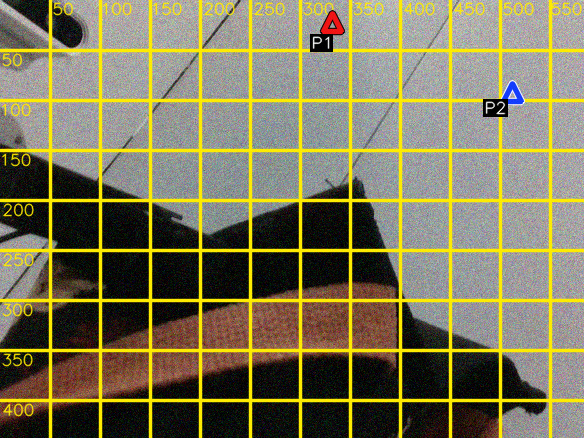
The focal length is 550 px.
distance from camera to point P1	81.6 centimeters
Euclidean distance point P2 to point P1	28.5 centimeters
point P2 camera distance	67.5 centimeters
